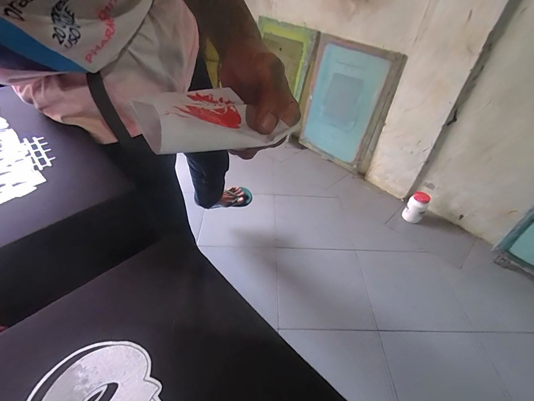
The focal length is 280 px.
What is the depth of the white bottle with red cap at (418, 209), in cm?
156.9
